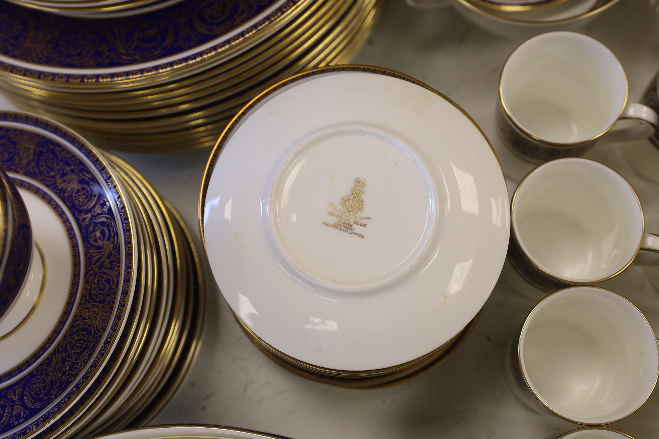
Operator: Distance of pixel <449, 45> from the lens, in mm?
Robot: 333mm from the camera.
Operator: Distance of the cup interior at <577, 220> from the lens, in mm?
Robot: 310mm from the camera.
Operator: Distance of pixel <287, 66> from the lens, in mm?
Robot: 273mm from the camera.
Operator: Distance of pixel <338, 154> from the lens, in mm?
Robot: 245mm from the camera.
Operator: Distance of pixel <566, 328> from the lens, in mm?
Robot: 294mm from the camera.
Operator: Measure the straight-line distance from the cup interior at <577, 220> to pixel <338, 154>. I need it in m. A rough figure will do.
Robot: About 0.15m.
